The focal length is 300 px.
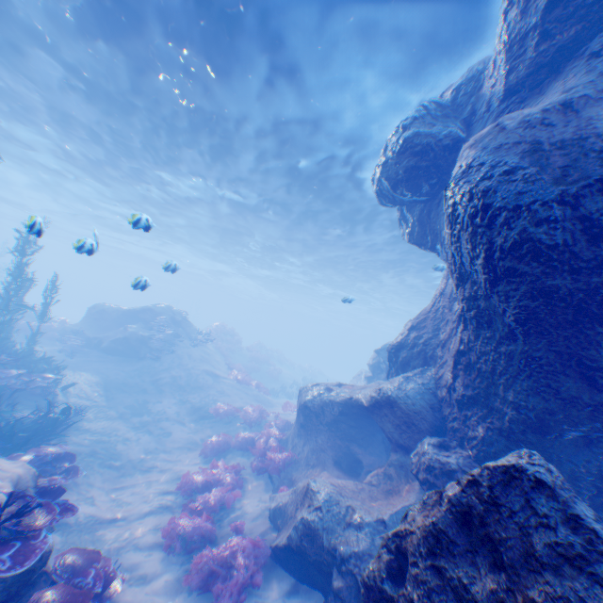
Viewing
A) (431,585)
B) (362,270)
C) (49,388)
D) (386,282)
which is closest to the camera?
(431,585)

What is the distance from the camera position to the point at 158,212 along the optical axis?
2725 centimetres

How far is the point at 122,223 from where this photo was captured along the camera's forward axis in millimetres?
34156

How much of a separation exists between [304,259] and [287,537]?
26.5 m

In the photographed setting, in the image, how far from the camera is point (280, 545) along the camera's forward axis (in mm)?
6789

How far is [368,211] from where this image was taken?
18016 millimetres

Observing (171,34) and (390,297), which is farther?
(390,297)

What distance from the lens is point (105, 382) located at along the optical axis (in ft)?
51.1

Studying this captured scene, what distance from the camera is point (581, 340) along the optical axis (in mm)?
4250

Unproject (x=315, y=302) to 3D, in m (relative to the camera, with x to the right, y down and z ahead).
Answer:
(2.68, 0.28, 59.16)

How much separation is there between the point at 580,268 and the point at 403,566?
4.35 m

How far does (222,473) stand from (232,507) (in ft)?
4.86

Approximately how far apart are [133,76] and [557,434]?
1680 centimetres

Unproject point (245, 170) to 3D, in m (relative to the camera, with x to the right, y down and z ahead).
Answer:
(-3.10, -7.26, 16.66)

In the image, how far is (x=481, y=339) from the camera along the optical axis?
5.50 metres

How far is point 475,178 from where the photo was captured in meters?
4.73

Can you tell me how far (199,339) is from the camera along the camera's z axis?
22.7m

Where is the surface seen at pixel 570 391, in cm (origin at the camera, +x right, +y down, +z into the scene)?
(398, 133, 446)

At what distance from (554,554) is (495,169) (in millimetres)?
4659

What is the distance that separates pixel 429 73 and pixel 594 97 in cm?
590

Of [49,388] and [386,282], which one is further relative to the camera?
[386,282]

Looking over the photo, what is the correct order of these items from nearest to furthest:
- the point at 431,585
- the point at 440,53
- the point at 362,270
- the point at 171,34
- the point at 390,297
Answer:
the point at 431,585 < the point at 440,53 < the point at 171,34 < the point at 362,270 < the point at 390,297

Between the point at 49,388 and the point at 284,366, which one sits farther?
the point at 284,366
